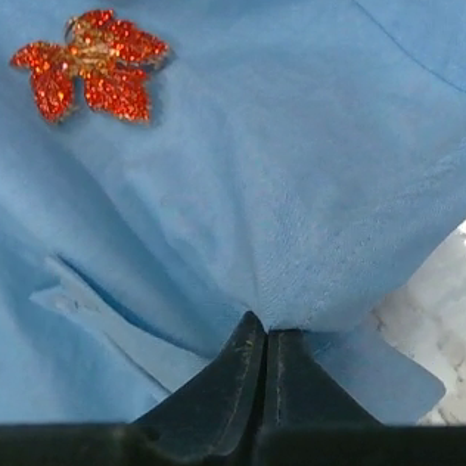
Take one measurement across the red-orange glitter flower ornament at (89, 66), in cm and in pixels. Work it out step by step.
Actual size ≈ 5.5 cm
Edge pixels: (16, 66), (157, 66)
Size in pixels = 157 - 16 = 141 px
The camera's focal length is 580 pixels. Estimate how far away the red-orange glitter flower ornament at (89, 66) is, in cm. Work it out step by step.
Depth = focal length · actual size / size in pixels = 580 · 5.5 / 141 = 22.6 cm
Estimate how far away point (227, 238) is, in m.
0.203
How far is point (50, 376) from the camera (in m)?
0.236
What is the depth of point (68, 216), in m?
0.212
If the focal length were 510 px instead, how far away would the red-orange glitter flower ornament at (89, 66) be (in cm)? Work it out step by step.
Depth = focal length · actual size / size in pixels = 510 · 5.5 / 141 = 19.9 cm
